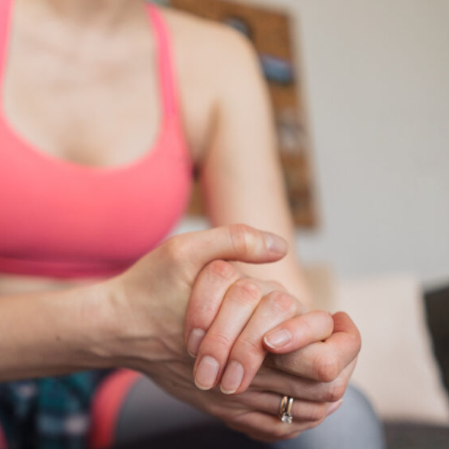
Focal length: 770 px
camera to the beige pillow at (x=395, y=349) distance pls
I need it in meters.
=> Somewhere near 1.183 meters.
